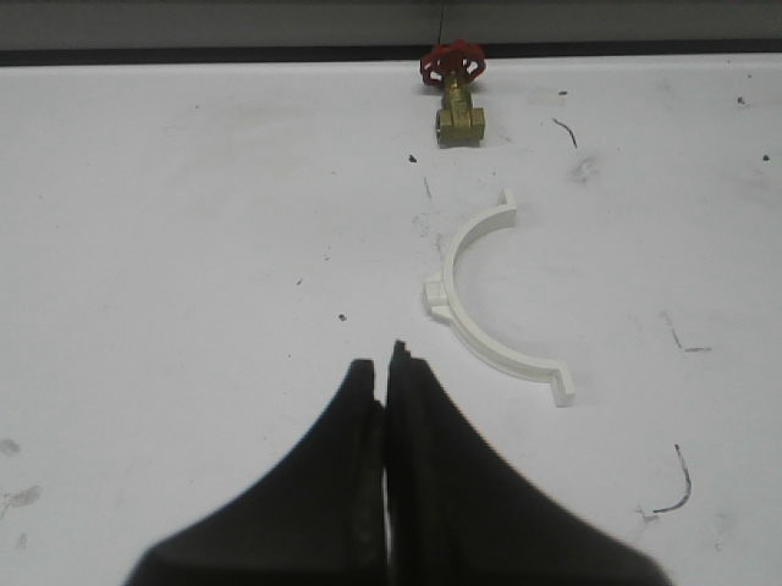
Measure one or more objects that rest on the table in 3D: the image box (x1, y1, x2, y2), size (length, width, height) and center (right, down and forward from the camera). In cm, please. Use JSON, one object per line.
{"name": "white curved plastic part", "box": [424, 189, 574, 407], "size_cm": [14.0, 7.1, 1.8], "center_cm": [5.9, 0.5, 37.4]}

